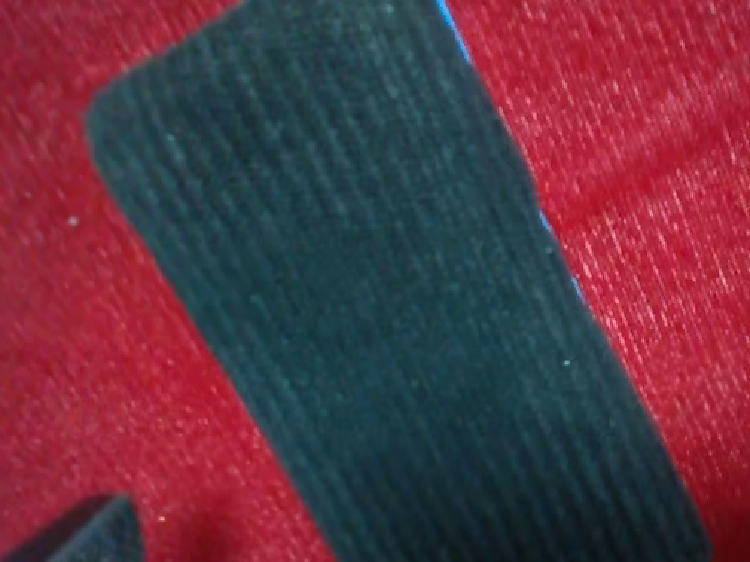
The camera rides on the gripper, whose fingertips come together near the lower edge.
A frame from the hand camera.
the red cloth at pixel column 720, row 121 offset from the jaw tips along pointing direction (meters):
0.049
